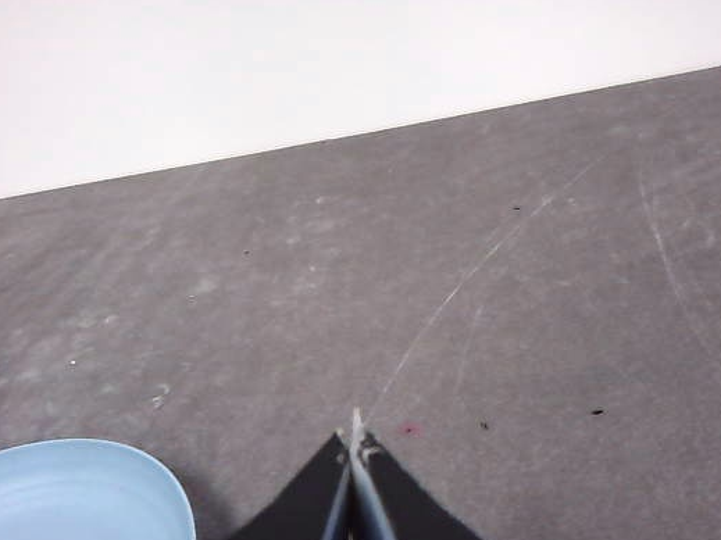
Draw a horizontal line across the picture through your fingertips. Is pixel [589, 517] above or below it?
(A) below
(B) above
(A)
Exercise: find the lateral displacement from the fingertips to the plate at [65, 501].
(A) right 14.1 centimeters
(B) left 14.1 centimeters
(B)
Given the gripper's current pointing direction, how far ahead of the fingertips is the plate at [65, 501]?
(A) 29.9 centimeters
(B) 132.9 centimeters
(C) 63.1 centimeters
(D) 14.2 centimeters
(D)
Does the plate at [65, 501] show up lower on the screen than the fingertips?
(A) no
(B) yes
(B)
